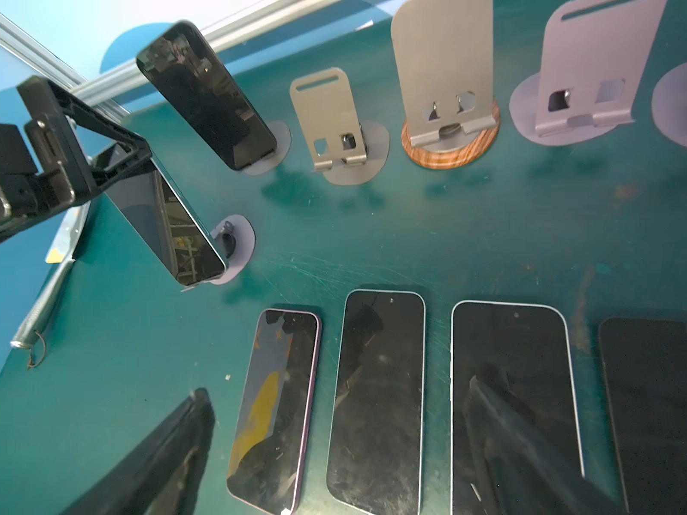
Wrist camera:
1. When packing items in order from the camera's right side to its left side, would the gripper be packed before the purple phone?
Yes.
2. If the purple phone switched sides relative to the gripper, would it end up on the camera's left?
No.
